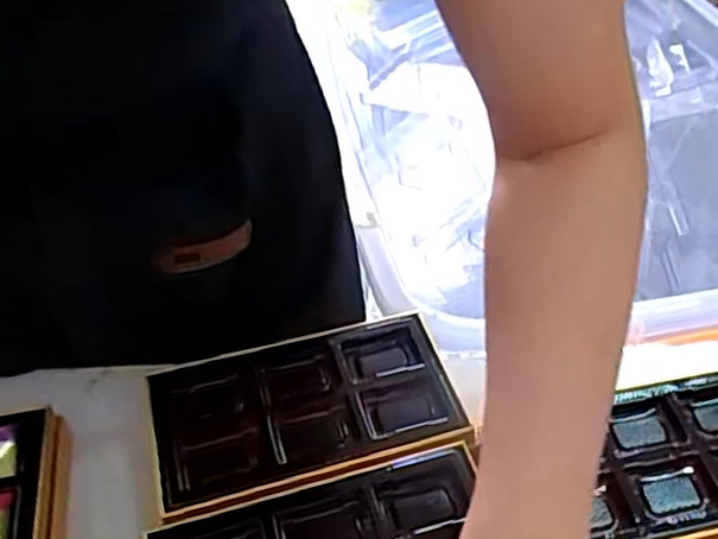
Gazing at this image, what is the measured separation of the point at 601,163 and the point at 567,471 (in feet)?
0.44

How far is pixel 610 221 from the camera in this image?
1.127 ft

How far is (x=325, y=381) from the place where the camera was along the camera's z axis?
464 millimetres

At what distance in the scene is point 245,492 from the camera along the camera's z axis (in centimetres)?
41.1

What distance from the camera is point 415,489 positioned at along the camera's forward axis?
1.320ft

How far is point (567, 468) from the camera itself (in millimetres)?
306

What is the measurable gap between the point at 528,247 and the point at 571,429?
80 mm

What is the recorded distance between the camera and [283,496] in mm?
407

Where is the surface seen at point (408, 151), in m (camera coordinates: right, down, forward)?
(0.065, -0.138, 0.981)

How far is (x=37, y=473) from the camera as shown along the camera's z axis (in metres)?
0.43

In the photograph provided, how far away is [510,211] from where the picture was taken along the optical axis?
0.35 meters

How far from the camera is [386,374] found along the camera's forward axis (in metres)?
0.47

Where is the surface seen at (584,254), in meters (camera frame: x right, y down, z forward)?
(0.098, -0.006, 0.338)

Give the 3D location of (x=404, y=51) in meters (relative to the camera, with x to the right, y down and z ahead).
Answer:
(0.060, -0.254, 0.980)
